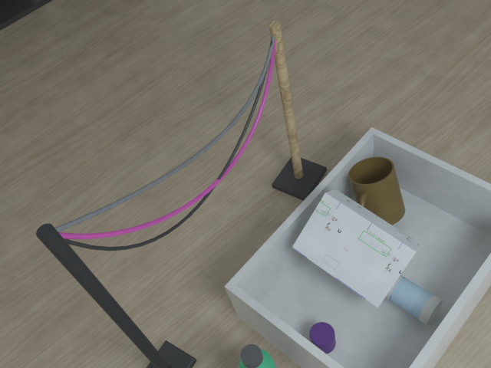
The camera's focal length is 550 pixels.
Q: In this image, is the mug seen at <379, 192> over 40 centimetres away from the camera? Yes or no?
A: yes
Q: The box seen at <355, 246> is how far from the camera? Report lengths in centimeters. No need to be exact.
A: approximately 85 centimetres
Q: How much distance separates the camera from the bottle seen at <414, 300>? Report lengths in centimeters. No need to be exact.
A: approximately 88 centimetres
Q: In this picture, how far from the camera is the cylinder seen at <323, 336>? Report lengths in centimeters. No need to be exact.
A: approximately 87 centimetres
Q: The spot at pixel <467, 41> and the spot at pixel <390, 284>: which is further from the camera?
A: the spot at pixel <467, 41>
